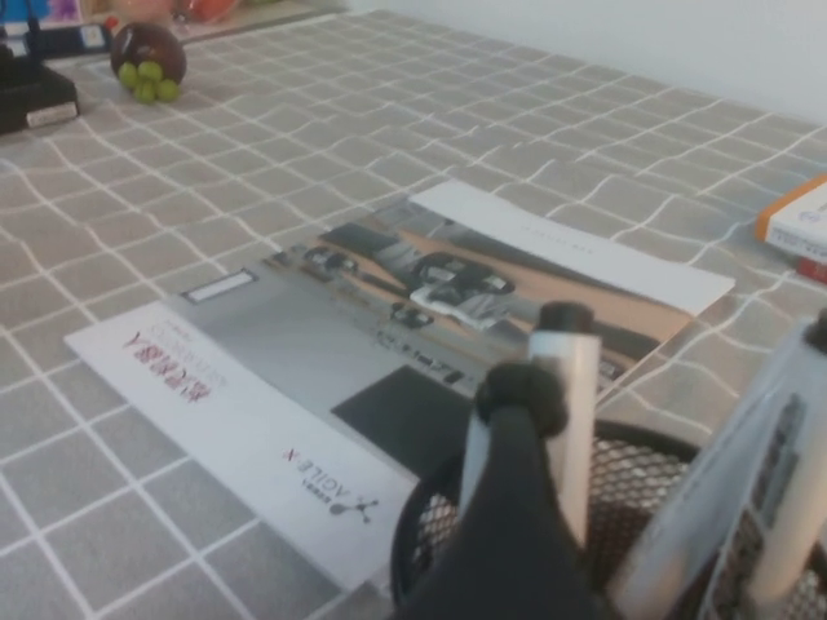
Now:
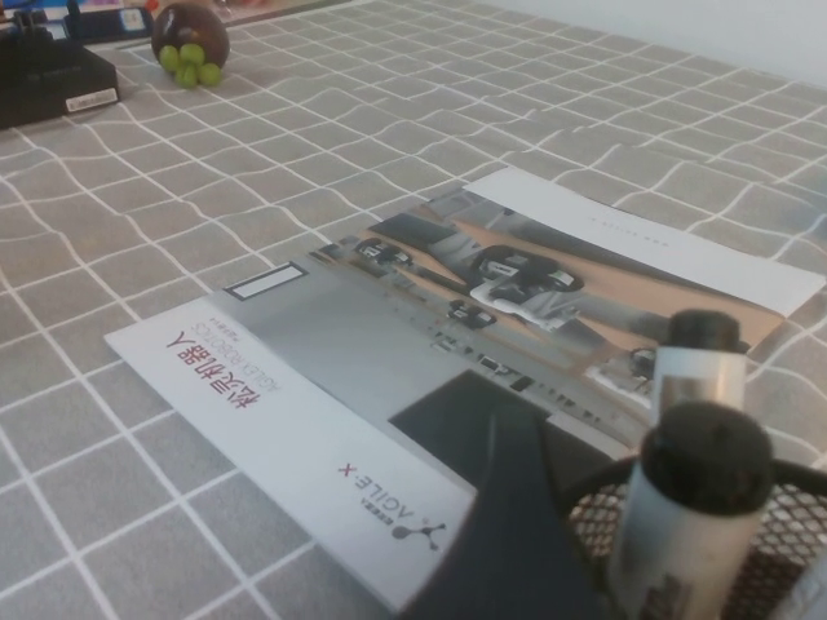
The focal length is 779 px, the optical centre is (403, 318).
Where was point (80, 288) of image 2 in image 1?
[40, 293]
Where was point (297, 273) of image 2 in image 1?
[249, 278]
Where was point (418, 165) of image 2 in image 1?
[366, 178]
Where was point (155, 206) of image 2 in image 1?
[113, 216]
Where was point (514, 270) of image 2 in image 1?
[452, 275]
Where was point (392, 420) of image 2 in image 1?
[333, 411]
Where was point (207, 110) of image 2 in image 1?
[164, 124]
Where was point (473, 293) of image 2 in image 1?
[413, 296]
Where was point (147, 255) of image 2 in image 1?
[105, 262]
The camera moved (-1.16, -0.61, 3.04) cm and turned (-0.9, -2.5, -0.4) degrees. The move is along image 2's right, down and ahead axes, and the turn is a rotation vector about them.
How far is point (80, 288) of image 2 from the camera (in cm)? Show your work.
Match in image 1: (40, 293)
Lens distortion: small
Without the rotation = (40, 293) rotated by (0.9, 2.5, 0.4) degrees = (81, 279)
Disparity in y = 279 − 288 = -9 px, too small to triangulate
Depth by eye ≈ 40.7 cm
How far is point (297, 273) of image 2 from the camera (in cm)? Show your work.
Match in image 1: (249, 278)
Lens distortion: small
Without the rotation = (249, 278) rotated by (0.9, 2.5, 0.4) degrees = (284, 265)
Disparity in x = 284 − 297 = -13 px
Pixels from centre = 284 − 403 = -119 px
Depth = (focal length × move right − pixels from centre × move ahead) / disparity = (779 × (-1.16) − (-119) × 3.04) / (-13) = (-903.64 − (-361.76)) / (-13) = -541.88 / (-13) = 41.7 cm
